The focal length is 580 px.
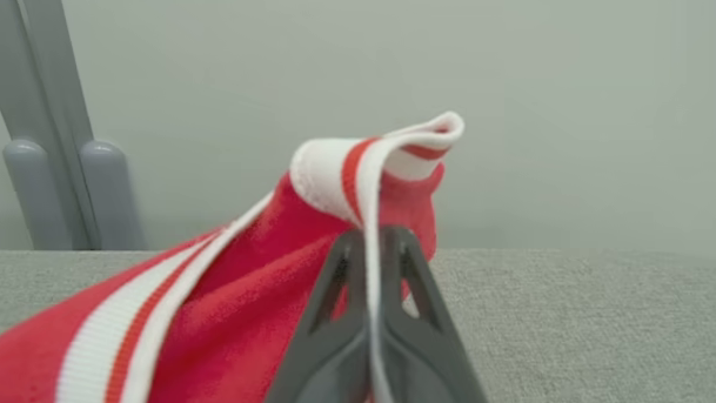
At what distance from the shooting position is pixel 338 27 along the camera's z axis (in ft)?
1.562

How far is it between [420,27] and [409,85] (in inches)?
2.17

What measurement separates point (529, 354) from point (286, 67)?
0.323 meters

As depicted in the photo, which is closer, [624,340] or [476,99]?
[624,340]

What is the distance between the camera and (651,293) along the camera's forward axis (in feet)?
1.062

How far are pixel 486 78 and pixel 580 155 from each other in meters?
0.147

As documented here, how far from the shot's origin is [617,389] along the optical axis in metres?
0.269

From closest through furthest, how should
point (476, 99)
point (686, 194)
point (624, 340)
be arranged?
point (624, 340) < point (476, 99) < point (686, 194)

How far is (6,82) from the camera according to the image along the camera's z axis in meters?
0.490

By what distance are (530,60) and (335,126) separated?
18.3 centimetres

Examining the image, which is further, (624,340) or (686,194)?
(686,194)

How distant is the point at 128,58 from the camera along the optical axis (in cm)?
48.3

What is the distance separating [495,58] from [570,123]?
0.114m

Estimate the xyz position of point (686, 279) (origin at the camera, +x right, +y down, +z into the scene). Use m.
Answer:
(0.192, 0.046, 0.339)

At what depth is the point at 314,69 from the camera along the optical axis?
50.2 centimetres

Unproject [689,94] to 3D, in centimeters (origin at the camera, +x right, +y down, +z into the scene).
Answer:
(31.4, -10.1, 54.8)

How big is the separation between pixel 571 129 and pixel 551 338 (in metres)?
0.331

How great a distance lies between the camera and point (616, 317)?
303mm

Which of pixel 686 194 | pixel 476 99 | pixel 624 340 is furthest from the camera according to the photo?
pixel 686 194

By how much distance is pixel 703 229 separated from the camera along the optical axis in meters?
0.684

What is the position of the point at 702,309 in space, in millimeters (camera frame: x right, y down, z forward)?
(190, 60, 319)

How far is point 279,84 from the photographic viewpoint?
1.671 feet
